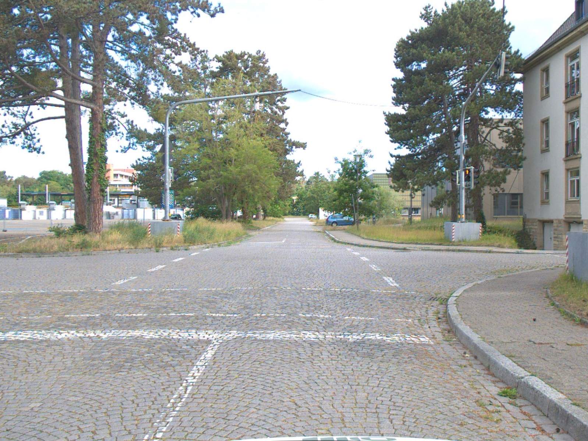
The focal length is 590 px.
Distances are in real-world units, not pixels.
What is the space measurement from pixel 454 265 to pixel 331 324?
996 cm

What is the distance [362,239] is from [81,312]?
2607cm

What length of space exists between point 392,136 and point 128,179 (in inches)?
1311

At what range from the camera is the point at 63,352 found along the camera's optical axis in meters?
6.83

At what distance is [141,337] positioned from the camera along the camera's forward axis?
755 centimetres

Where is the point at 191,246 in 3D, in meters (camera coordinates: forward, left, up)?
(26.30, 4.49, -1.09)

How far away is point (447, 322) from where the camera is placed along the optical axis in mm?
8982

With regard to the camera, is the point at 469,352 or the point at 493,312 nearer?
the point at 469,352

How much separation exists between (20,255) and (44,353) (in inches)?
656

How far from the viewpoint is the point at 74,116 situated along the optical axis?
28.2 metres

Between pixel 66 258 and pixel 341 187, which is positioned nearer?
pixel 66 258

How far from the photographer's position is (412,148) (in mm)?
41895

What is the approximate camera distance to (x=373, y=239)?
3317cm

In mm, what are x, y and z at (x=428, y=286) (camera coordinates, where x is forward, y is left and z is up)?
(12965, -2962, -1388)

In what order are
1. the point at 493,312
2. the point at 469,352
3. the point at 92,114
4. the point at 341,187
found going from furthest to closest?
1. the point at 341,187
2. the point at 92,114
3. the point at 493,312
4. the point at 469,352

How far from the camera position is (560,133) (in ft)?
126

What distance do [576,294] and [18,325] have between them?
336 inches

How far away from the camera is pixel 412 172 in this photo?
4568 centimetres

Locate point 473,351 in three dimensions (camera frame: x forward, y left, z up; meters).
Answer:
(7.01, -2.14, -1.49)

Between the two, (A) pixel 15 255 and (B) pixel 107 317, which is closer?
(B) pixel 107 317

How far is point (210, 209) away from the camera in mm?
60713

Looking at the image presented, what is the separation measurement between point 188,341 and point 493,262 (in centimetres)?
1329

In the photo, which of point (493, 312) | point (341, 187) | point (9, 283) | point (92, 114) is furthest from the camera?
point (341, 187)
